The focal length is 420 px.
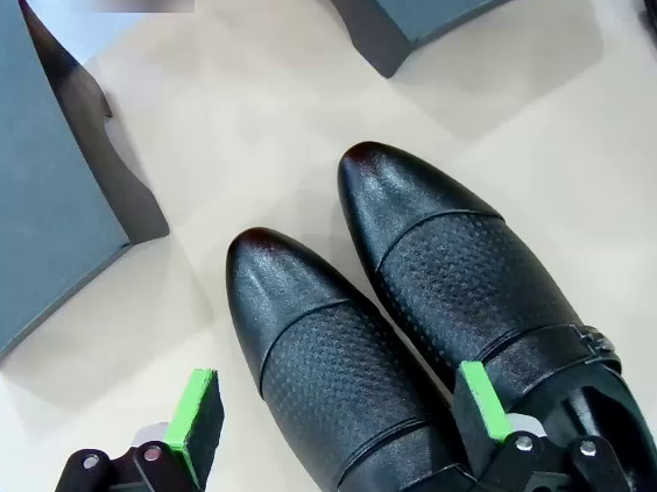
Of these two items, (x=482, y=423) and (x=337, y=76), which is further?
(x=337, y=76)

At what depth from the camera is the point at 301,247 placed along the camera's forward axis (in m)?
0.234

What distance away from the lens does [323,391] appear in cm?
18.8

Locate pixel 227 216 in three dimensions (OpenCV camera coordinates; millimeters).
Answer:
(-66, -19, 271)

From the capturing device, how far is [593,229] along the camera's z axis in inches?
9.44

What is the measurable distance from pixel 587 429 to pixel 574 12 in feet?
1.025

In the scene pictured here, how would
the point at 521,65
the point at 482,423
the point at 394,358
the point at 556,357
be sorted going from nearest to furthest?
the point at 482,423 → the point at 556,357 → the point at 394,358 → the point at 521,65

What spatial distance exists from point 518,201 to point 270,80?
18.8 centimetres

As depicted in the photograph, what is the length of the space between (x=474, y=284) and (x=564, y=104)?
169 millimetres

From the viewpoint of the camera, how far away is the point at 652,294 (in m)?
0.227

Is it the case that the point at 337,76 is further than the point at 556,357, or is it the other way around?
the point at 337,76

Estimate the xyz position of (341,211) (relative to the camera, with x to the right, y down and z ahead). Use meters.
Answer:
(0.008, -0.022, 0.262)

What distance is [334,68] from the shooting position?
27.9 cm

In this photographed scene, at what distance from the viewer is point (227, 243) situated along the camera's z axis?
0.880 feet

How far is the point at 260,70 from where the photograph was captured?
0.938 feet

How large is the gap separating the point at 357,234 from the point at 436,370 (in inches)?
3.30

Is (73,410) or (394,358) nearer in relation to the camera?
(394,358)

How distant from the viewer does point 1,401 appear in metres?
0.275

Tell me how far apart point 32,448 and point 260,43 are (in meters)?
0.379

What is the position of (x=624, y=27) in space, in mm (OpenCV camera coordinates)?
(247, -188, 258)

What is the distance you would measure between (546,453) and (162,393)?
0.243 metres

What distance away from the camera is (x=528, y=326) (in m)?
0.167

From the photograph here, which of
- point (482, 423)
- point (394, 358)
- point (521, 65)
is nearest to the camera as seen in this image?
point (482, 423)
